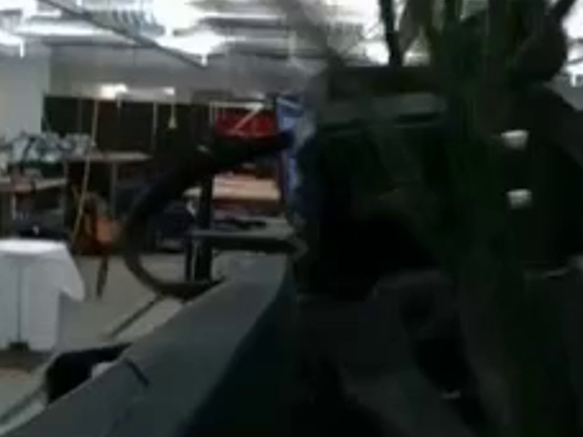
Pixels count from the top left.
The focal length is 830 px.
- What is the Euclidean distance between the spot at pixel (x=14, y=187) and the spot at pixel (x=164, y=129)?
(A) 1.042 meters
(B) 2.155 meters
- (A)
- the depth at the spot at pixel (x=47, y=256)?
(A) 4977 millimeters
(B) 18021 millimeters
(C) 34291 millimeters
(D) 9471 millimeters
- (A)
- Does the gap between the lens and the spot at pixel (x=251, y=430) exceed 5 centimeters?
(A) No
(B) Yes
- (B)
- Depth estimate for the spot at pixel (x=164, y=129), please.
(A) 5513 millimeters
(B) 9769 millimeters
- (A)
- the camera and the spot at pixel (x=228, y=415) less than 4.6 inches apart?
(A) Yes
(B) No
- (A)
